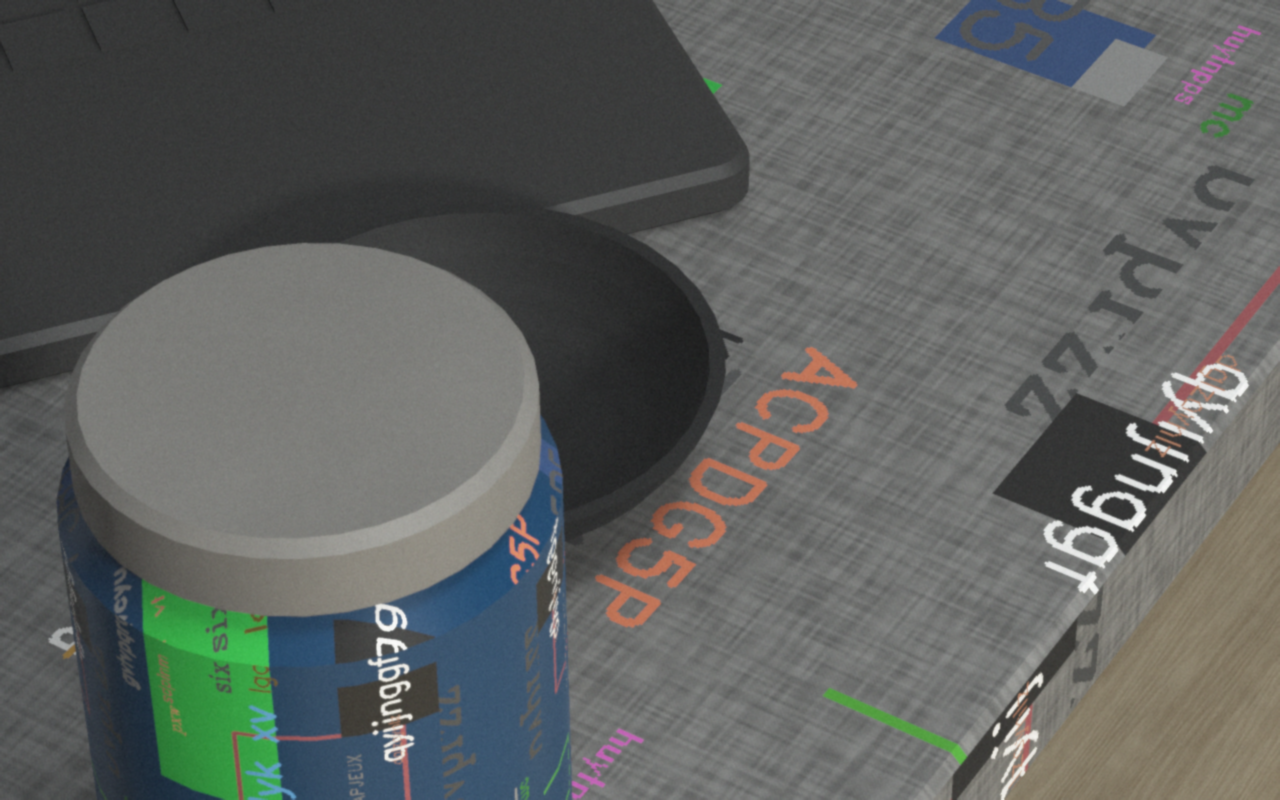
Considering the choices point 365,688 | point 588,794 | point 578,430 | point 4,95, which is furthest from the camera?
point 4,95

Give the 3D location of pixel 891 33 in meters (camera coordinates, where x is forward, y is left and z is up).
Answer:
(0.881, -0.054, 0.079)

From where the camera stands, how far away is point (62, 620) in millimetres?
749

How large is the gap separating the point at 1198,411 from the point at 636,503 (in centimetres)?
11.8

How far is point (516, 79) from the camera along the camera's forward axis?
2.789 ft

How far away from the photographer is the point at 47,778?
0.72 metres

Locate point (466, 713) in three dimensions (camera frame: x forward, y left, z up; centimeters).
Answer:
(58.8, 2.5, -4.5)

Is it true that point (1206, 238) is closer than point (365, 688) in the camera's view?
No

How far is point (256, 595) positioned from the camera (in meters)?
0.56

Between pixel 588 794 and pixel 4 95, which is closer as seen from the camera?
pixel 588 794

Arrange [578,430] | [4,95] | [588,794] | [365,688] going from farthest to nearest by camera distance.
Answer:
[4,95]
[578,430]
[588,794]
[365,688]

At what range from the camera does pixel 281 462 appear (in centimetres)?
57.2

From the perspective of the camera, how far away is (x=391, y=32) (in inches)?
33.97

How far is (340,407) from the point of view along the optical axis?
580mm

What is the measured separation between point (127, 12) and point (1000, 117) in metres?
0.19

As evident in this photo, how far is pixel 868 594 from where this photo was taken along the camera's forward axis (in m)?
0.75

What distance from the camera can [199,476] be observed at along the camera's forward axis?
57.0 centimetres

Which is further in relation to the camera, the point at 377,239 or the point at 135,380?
the point at 377,239

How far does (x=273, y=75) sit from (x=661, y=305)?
116 millimetres

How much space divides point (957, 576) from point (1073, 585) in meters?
0.02

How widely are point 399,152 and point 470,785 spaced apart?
0.26 metres

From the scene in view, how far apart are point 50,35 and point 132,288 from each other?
0.09 meters

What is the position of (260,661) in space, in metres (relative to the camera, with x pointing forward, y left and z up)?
(0.570, 0.053, -0.036)
